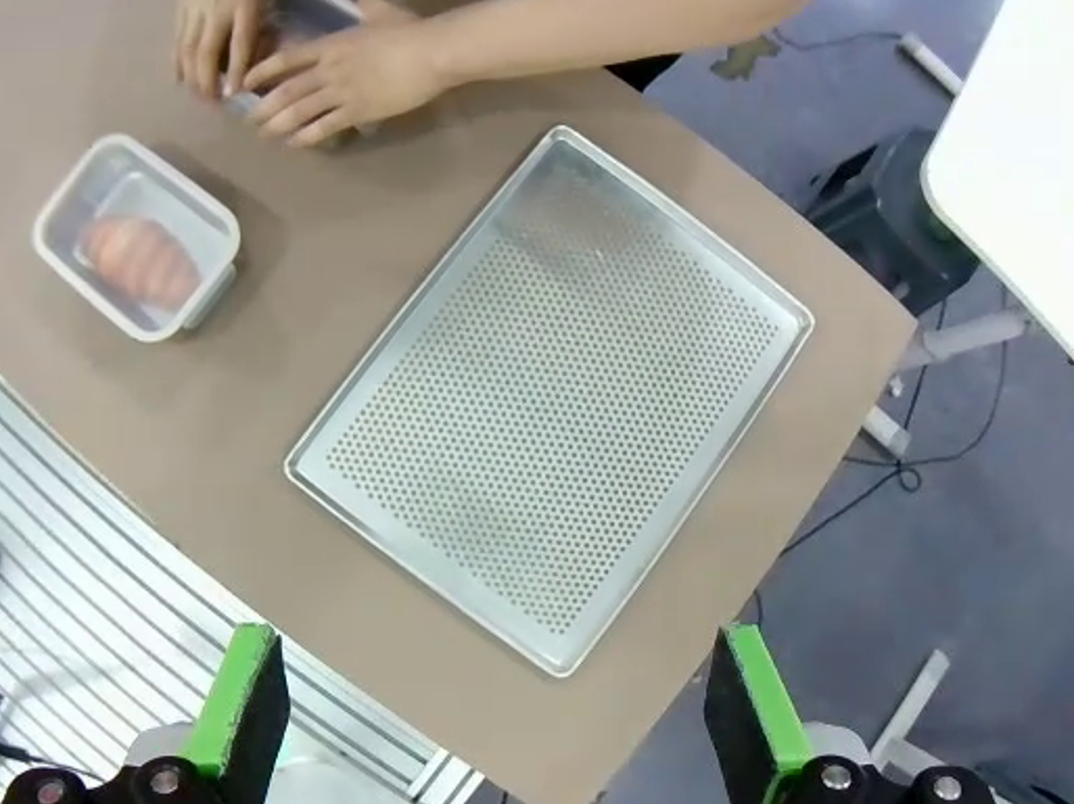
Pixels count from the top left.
measured depth of the croissant-like bread: 0.60 m
the perforated metal tray width (real): 0.31 m
the perforated metal tray camera range: 0.65 m
